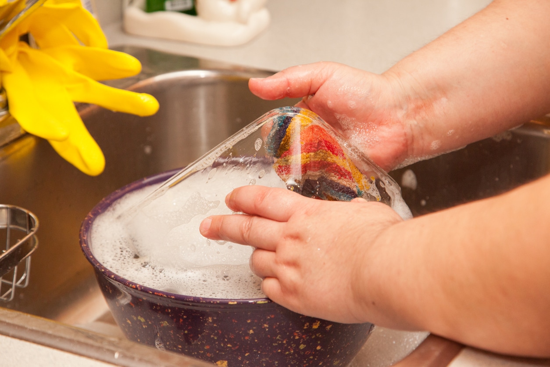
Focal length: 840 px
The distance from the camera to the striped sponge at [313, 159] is 73 centimetres.
